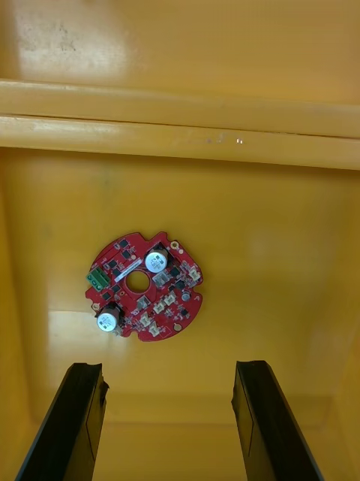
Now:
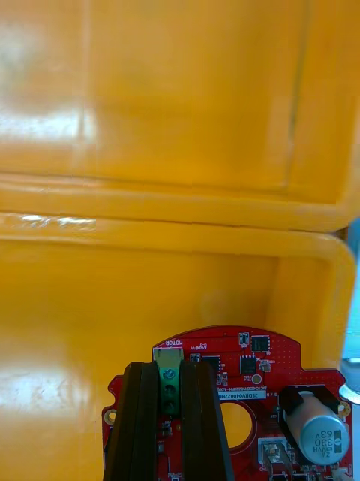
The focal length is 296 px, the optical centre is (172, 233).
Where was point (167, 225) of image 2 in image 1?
[343, 140]
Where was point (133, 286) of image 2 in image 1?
[252, 215]
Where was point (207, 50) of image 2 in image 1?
out of view
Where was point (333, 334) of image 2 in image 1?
out of view
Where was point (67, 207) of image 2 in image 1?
[242, 120]
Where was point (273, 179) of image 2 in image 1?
out of view
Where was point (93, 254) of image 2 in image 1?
[216, 181]
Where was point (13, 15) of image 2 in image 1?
out of view
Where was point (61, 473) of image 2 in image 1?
[169, 386]
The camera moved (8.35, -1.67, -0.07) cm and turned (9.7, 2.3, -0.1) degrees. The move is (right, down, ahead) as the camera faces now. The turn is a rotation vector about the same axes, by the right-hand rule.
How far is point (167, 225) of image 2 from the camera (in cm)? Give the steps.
Same point in image 1: (343, 140)
Lens distortion: small
Corrected for the turn = (343, 140) rotated by (-9.7, -2.3, 0.1) degrees = (322, 194)
Parallax in x = 322 - 167 = 155 px
Pixels from centre = 322 - 172 = 150 px
Depth = (focal length * move right - pixels from centre * move ahead) / parallax = (296 * 8.35 - 150 * (-0.07)) / 155 = (2471.6 - (-10.5)) / 155 = 2482.1 / 155 = 16.0 cm
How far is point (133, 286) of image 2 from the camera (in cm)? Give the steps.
Same point in image 1: (252, 215)
Lens distortion: small
Corrected for the turn = (252, 215) rotated by (-9.7, -2.3, 0.1) degrees = (240, 265)
Parallax in x = 240 - 133 = 107 px
Pixels from centre = 240 - 172 = 68 px
Depth = (focal length * move right - pixels from centre * move ahead) / parallax = (296 * 8.35 - 68 * (-0.07)) / 107 = (2471.6 - (-4.76)) / 107 = 2476.36 / 107 = 23.1 cm
